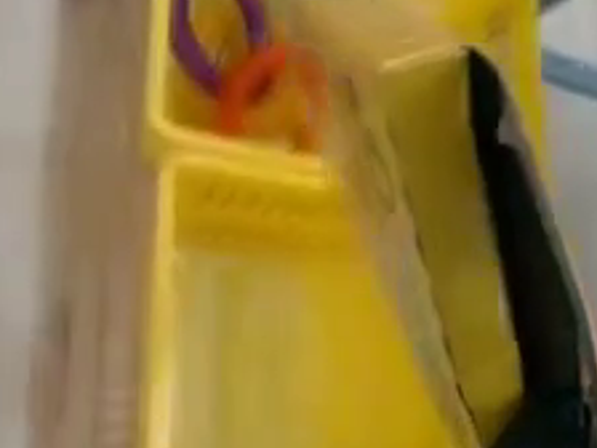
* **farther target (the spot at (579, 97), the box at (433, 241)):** spot at (579, 97)
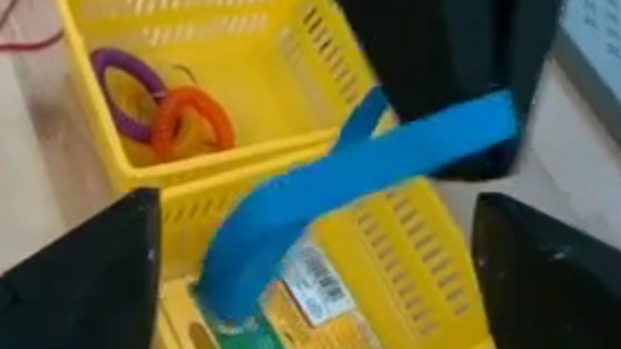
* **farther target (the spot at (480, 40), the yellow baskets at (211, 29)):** yellow baskets at (211, 29)
